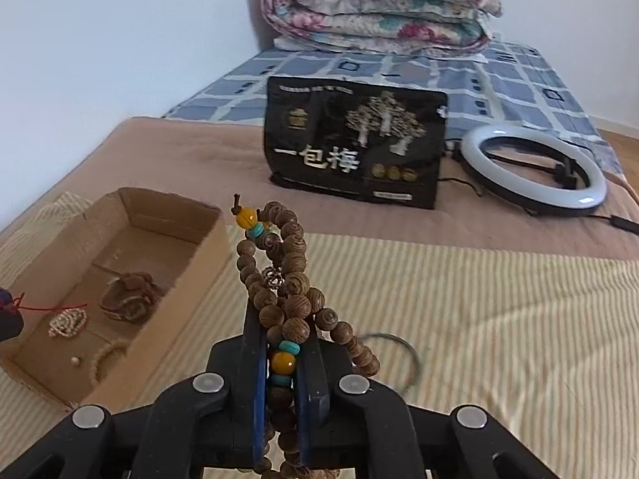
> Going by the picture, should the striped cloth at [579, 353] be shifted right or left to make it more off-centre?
right
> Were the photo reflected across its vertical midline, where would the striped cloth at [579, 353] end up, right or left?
left
